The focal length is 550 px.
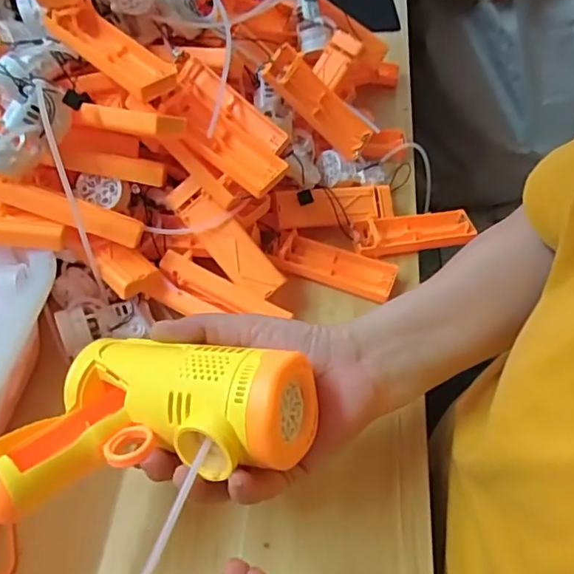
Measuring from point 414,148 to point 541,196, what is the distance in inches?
9.21

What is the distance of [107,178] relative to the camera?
411 mm

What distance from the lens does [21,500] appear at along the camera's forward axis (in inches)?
9.84

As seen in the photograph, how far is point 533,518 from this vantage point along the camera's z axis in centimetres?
24.5

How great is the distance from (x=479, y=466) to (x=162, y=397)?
170 mm

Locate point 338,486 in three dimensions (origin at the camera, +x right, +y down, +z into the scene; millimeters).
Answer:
(33, 128, 352)

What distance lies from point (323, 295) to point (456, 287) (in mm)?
131

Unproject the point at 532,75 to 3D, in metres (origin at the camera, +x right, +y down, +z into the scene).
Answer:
(0.545, -0.469, 1.209)

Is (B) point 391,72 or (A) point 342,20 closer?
(A) point 342,20

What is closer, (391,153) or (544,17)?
(391,153)

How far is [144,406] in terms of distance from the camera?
27.8 centimetres

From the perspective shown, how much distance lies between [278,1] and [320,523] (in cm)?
43.1

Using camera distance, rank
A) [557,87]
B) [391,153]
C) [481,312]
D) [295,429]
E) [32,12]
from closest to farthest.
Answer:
[295,429] < [481,312] < [32,12] < [391,153] < [557,87]

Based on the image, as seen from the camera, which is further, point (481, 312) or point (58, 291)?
point (58, 291)

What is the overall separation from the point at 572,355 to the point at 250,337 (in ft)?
0.524

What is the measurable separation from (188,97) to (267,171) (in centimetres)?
8.4

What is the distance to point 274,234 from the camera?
1.565ft

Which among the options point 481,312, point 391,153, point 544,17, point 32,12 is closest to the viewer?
point 481,312

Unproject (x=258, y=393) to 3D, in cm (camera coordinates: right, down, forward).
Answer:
(-1.3, 5.0, 26.0)

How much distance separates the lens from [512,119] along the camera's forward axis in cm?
125.3

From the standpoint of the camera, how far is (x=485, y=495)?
0.934ft

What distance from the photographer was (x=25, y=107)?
1.176 feet

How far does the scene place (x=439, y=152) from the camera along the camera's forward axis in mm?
1243
